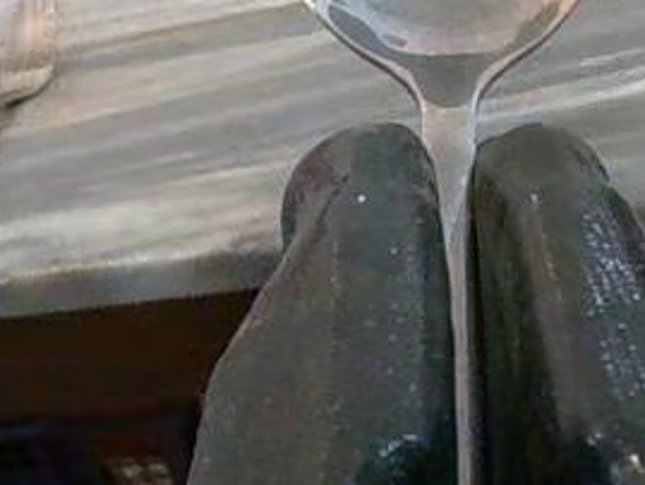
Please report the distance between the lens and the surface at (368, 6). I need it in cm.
About 11.2 cm
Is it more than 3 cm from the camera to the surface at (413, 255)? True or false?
True
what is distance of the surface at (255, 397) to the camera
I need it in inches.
About 2.5 in
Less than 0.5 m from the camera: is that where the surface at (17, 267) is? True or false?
True
